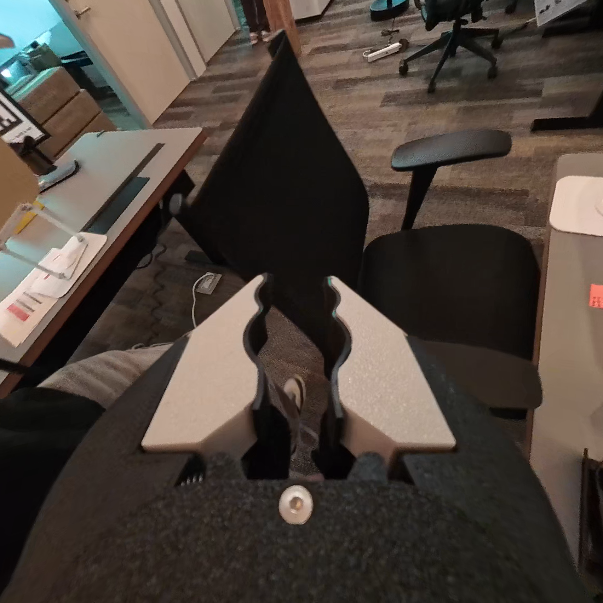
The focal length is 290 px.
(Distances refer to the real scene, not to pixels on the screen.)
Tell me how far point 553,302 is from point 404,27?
133.36 inches

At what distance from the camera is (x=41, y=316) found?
0.777 m

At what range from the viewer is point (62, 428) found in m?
0.279

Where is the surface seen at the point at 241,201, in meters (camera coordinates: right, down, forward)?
(-0.085, -0.141, 0.406)

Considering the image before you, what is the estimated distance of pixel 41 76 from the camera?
8.166ft

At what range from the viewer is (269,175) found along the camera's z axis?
45.8 centimetres

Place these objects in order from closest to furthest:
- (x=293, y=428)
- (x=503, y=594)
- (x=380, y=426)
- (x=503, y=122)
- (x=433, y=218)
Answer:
(x=503, y=594) < (x=380, y=426) < (x=293, y=428) < (x=433, y=218) < (x=503, y=122)

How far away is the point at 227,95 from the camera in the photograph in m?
3.068

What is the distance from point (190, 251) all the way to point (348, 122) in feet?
5.054

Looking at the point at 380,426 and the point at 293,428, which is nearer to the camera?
the point at 380,426

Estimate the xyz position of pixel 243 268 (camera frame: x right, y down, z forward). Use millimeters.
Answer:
(-83, -47, 412)

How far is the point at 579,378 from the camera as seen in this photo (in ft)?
1.556

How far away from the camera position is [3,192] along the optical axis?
0.711 metres

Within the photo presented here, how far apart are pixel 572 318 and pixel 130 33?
13.630 ft

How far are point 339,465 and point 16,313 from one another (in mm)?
978

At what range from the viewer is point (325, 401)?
1.237 metres

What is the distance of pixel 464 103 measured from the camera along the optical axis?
1.964m

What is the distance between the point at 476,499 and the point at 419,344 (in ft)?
0.148

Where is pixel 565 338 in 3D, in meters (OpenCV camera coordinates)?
(0.472, 0.067, 0.509)

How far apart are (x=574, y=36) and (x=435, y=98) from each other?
3.164 feet

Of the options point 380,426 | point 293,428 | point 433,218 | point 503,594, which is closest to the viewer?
point 503,594

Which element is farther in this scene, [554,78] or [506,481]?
[554,78]

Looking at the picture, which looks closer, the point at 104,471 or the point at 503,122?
the point at 104,471
